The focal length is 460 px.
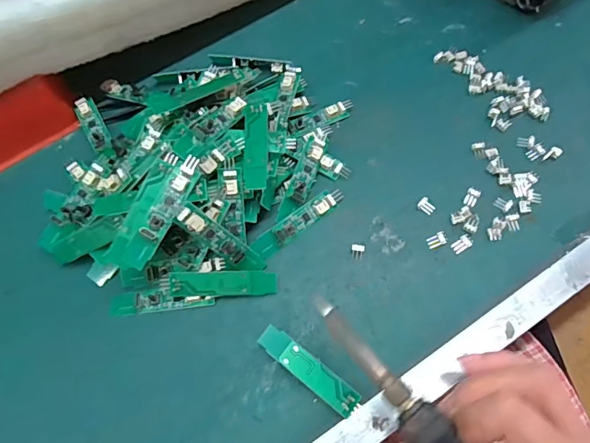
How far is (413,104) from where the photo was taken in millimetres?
330

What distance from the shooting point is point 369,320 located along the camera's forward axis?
270 mm

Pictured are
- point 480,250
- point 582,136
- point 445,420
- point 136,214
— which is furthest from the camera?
point 582,136

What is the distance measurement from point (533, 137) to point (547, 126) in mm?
19

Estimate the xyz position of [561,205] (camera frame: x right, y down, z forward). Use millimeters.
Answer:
(171, -10, 292)

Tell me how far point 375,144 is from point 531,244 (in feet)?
0.388

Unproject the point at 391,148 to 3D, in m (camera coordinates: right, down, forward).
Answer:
(0.066, -0.050, 0.315)

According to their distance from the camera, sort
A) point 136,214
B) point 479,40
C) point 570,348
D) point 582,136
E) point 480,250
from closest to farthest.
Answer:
1. point 136,214
2. point 480,250
3. point 582,136
4. point 479,40
5. point 570,348

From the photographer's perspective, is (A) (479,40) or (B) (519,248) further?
(A) (479,40)

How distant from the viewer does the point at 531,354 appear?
48.0 centimetres

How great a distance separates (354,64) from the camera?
34.4 centimetres

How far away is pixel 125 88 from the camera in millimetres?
338

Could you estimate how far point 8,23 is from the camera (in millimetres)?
252

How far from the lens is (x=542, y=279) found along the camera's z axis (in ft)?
0.904

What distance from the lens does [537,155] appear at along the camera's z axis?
305mm

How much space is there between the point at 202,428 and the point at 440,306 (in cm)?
15.2

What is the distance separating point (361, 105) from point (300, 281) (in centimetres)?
13.6

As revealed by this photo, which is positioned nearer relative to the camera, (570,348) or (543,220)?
(543,220)

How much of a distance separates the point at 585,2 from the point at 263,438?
39.1 cm

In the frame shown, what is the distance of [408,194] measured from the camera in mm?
300

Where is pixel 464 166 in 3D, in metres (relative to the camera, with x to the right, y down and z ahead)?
(0.114, -0.037, 0.306)

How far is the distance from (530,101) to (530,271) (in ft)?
0.405

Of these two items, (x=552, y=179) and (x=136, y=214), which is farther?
(x=552, y=179)
